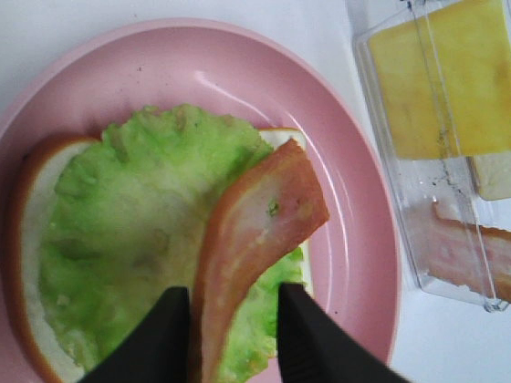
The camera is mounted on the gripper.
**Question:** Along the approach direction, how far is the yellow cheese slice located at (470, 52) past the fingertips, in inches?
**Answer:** Approx. 5.5 in.

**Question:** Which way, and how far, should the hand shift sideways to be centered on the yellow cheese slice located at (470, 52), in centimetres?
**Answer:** Just about 12.5 cm right.

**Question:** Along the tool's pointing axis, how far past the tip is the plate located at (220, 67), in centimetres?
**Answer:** Around 10.8 cm forward.

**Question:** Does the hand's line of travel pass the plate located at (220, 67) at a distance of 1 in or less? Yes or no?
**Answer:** no

